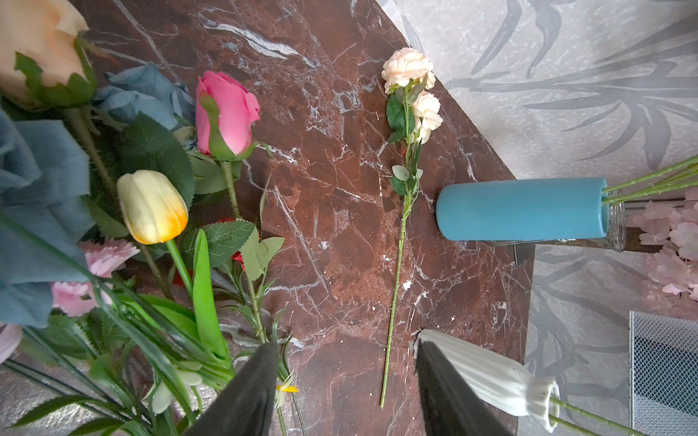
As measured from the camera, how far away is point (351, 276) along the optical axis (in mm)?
340

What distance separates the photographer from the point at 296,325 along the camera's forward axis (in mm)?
289

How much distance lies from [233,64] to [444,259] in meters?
0.439

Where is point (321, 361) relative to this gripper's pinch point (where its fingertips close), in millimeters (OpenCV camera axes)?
(-32, 121, 213)

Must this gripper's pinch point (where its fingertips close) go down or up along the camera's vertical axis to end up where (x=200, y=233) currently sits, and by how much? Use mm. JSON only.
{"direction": "up", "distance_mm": 39}

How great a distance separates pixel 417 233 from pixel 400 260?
0.068 meters

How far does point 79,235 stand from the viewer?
12.8 centimetres

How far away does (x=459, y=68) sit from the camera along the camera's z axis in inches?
18.52

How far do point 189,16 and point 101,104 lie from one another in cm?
14.4

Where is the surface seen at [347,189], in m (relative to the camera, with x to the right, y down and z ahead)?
(0.000, -0.036, 0.340)

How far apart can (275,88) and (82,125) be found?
0.181m

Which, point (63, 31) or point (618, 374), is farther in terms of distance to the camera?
point (618, 374)

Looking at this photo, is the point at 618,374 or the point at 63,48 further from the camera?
the point at 618,374

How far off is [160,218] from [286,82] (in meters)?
0.209

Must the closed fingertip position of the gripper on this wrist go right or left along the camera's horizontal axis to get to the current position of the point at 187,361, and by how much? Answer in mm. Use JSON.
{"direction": "left", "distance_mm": 103}

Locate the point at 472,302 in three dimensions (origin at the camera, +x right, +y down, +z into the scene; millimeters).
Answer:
(274, 175, 534)

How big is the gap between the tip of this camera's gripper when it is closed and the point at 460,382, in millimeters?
41

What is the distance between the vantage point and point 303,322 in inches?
11.60

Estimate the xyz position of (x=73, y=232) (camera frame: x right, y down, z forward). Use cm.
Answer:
(-14.1, 0.8, 12.5)

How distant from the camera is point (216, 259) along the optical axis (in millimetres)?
188

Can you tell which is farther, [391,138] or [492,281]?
[492,281]

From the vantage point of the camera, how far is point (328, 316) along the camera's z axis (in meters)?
0.317

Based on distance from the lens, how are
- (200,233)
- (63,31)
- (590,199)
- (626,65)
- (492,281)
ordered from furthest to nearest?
1. (492,281)
2. (626,65)
3. (590,199)
4. (200,233)
5. (63,31)

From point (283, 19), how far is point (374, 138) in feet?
0.592

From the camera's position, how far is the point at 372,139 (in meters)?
0.372

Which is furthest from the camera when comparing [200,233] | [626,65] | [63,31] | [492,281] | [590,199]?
[492,281]

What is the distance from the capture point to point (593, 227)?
0.298 meters
